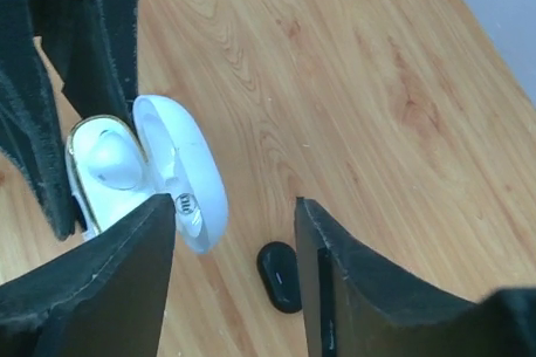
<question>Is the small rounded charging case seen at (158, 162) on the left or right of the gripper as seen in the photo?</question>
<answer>left</answer>
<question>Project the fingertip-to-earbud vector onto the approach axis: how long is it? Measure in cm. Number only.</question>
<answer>1.1</answer>
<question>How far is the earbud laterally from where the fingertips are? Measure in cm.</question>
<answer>left: 3.6</answer>
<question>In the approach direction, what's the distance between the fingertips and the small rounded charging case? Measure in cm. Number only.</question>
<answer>1.3</answer>
